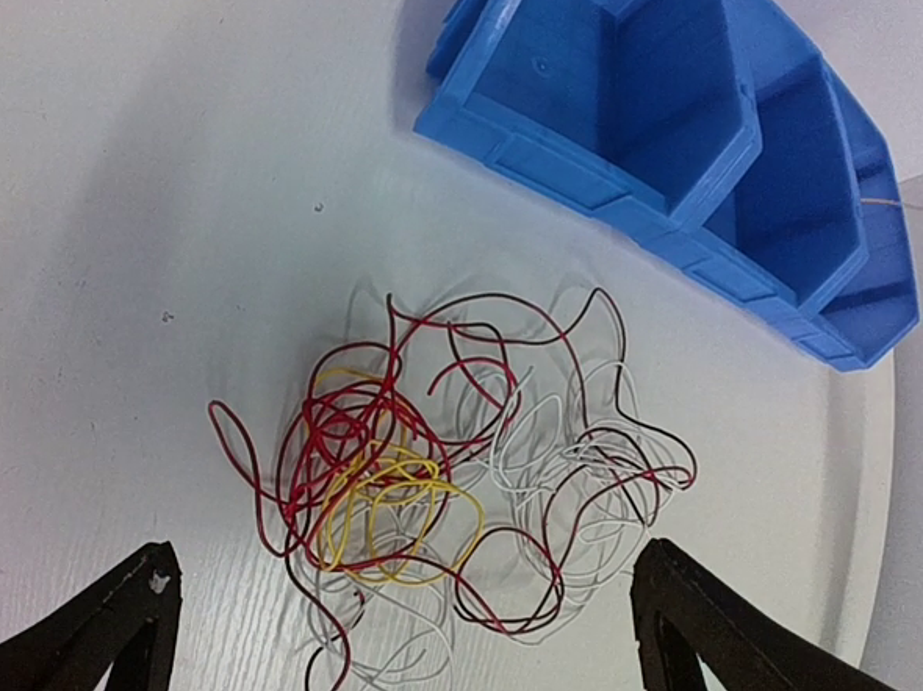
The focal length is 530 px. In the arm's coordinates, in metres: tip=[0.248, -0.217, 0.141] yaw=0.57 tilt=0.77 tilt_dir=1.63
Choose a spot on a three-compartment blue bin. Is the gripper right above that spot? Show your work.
Three-compartment blue bin: at (732, 157)
Where the gripper would land: (270, 492)
Offset right in the image ~ 0.199 m
Offset up in the image ~ 0.159 m
Image right, in the arm's axes = (cos(yaw), sin(yaw)) = (cos(0.57), sin(0.57)) = (0.842, 0.540)
Image up, in the arm's axes = (-sin(yaw), cos(yaw)) = (-0.540, 0.842)
Move = offset right * image right + offset up * image up = 0.199 * (0.842, 0.540) + 0.159 * (-0.540, 0.842) = (0.082, 0.241) m
Goal = tip + move = (0.248, -0.217) + (0.082, 0.241) = (0.330, 0.024) m
Distance to move = sqrt(0.082**2 + 0.241**2) = 0.255 m
Lined up (within 0.02 m)? 0.255 >= 0.02, so no
